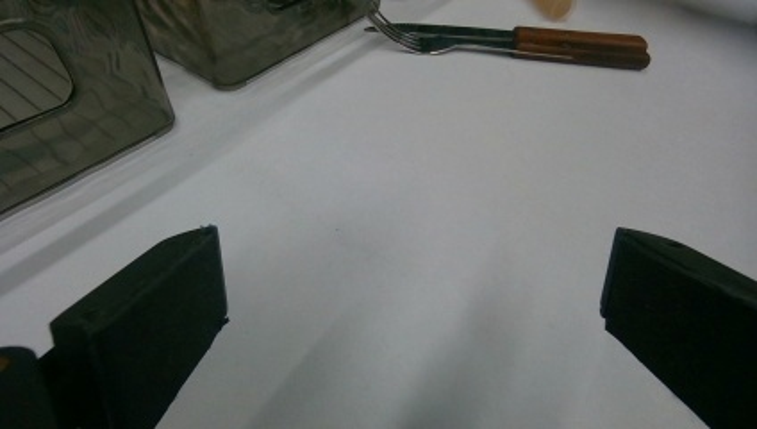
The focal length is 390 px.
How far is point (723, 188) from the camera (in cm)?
20.3
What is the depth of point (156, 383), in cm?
6.3
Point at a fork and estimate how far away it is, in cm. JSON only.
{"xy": [602, 49], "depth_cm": 26.5}
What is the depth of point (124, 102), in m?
0.161
